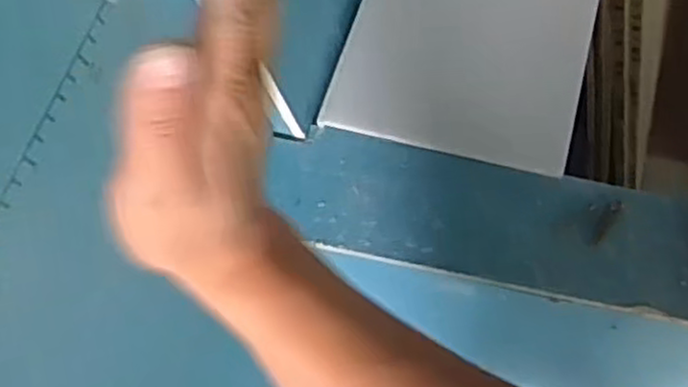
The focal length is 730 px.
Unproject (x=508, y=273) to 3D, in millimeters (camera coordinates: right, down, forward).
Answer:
(120, 59, 525)

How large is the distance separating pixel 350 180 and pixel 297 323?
0.742ft

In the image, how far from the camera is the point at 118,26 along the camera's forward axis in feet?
1.215

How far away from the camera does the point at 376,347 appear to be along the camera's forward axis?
0.376 m

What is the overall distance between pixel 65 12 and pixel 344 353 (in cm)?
19.7

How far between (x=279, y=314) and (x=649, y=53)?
1538 millimetres

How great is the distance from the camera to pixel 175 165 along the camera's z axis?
275 mm

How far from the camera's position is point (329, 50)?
0.585m

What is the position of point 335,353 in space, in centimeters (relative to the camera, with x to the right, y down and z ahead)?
(-0.2, 7.7, 36.5)

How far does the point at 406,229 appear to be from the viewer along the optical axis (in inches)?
21.53

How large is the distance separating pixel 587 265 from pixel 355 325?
8.60 inches

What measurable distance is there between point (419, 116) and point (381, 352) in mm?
238

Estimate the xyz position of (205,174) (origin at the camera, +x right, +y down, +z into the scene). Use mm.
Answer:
(-49, -8, 285)

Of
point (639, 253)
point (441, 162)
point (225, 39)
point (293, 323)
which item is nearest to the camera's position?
point (225, 39)

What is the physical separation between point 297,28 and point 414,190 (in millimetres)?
145

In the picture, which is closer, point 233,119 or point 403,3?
point 233,119

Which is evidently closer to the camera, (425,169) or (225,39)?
(225,39)

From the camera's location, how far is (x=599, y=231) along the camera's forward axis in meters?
0.511

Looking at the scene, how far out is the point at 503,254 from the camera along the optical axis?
527 mm

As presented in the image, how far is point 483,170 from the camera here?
0.543 meters

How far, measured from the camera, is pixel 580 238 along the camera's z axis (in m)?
0.512

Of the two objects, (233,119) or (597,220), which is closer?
(233,119)

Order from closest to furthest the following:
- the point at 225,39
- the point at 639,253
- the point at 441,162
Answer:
the point at 225,39 < the point at 639,253 < the point at 441,162
